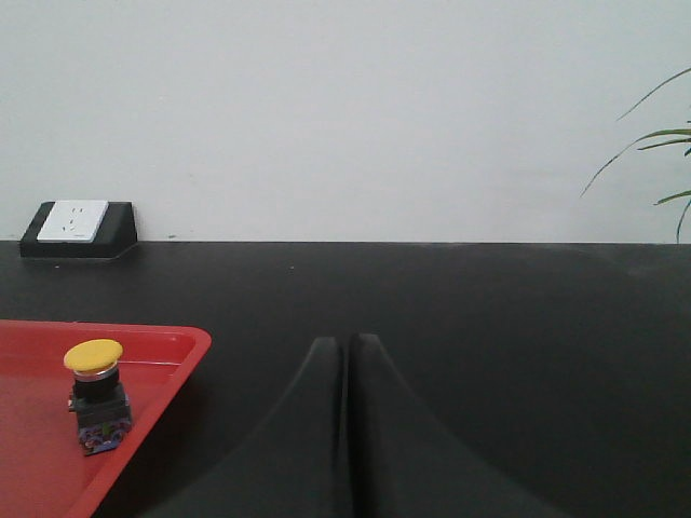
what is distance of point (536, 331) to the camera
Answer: Point (536, 331) sits about 578 mm away.
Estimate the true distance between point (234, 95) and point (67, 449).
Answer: About 578 mm.
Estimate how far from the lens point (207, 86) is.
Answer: Estimated at 831 mm.
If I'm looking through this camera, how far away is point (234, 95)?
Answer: It's 833 mm away.
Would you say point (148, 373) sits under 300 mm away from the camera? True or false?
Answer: false
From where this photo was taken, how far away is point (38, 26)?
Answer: About 817 mm.
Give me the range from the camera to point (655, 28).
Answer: Around 777 mm.
